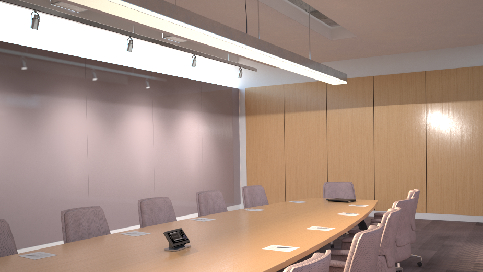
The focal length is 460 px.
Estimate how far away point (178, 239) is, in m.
3.429
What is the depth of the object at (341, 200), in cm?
645.1
